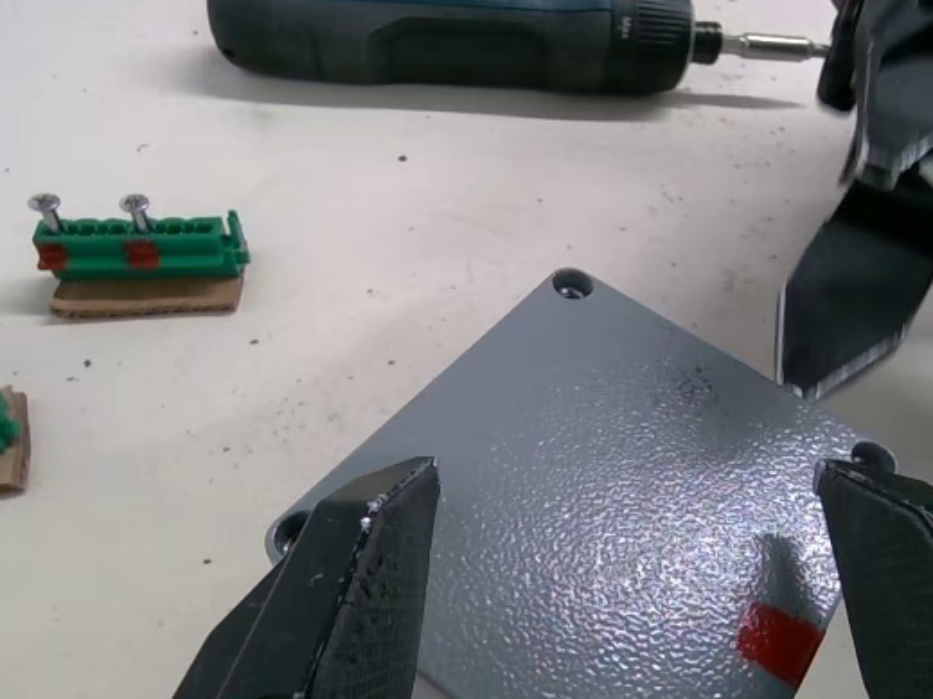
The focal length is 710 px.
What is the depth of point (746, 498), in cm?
10.9
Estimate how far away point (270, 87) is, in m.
0.246
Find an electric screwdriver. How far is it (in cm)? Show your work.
Pixel: (626, 45)
Edge pixels: (218, 44), (817, 44)
Span in the image = 817 - 218 = 599 px
Actual span ≈ 23.0 cm
Depth = focal length · actual span / span in the image = 710 · 23.0 / 599 = 27.3 cm
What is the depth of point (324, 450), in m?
0.169
